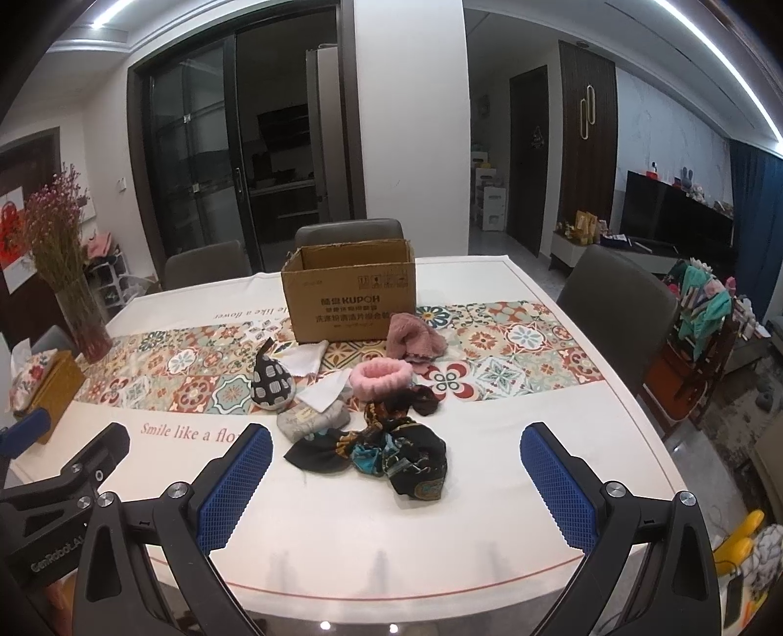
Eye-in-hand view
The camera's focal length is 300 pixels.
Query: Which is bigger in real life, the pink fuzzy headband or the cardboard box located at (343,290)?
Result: the cardboard box
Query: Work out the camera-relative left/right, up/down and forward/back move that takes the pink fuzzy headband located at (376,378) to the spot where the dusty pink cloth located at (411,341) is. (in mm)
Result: 53 millimetres right, 51 millimetres up, 95 millimetres forward
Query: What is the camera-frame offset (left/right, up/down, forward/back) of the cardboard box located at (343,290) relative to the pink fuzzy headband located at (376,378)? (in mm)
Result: 62 millimetres left, 137 millimetres up, 89 millimetres forward
